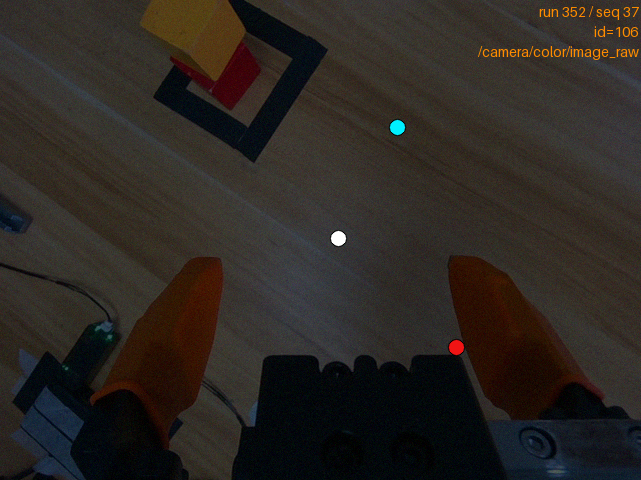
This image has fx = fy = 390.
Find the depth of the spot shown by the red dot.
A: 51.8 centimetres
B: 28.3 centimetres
B
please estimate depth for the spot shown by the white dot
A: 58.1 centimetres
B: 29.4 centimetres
B
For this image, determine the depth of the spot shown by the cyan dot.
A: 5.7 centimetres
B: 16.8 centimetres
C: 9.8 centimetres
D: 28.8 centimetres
D
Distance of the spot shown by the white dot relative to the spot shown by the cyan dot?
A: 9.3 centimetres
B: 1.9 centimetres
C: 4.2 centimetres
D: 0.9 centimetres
A
